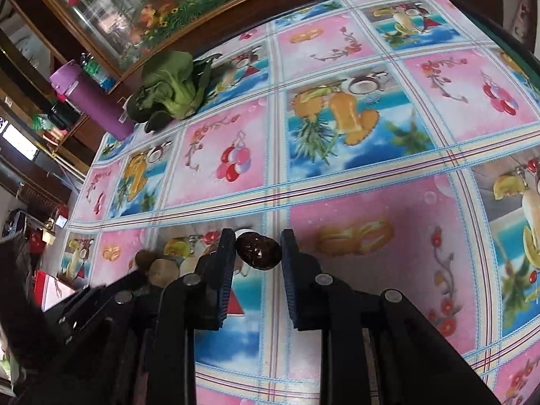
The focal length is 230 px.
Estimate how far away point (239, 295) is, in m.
0.153
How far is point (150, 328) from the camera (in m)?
0.060
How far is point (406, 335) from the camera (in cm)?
4.5
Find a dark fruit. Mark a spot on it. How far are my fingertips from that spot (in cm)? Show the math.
Where the fingertips would meet: at (259, 239), depth ≈ 12.9 cm
Dark fruit: at (258, 252), depth ≈ 11.3 cm
Forward = object depth − fingertip depth = 11.3 − 12.9 = -1.6 cm
Right of the fingertips ≈ -0.1 cm
Down from the fingertips ≈ 0.2 cm
Total distance = √(forward² + right² + down²) = √((-1.6)² + (-0.1)² + 0.2²) = 1.6 cm
